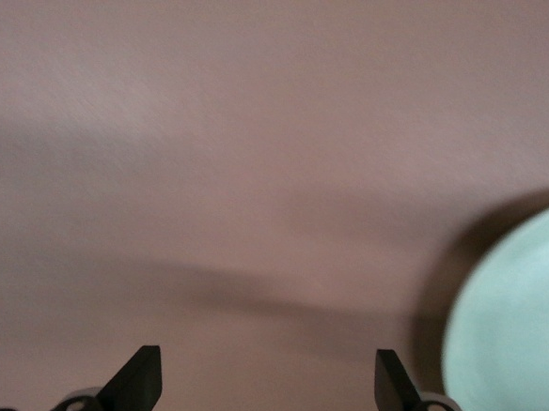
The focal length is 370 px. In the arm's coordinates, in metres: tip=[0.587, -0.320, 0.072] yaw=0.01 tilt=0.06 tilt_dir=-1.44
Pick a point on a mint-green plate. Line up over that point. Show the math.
Mint-green plate: at (517, 342)
Where the gripper would land: (275, 307)
Gap right in the image ≈ 0.157 m
Gap up in the image ≈ -0.024 m
Image right, in the arm's axes = (cos(yaw), sin(yaw)) = (cos(0.01), sin(0.01)) = (1.000, 0.010)
Image up, in the arm's axes = (-sin(yaw), cos(yaw)) = (-0.010, 1.000)
Move = gap right × image right + gap up × image up = 0.157 × (1.000, 0.010) + (-0.024) × (-0.010, 1.000) = (0.157, -0.022) m
Target = tip + move = (0.587, -0.320) + (0.157, -0.022) = (0.744, -0.342) m
Distance to move = √(0.157² + (-0.022)²) = 0.159 m
Lined up before moving (within 0.02 m)? 0.159 ≥ 0.02, so no
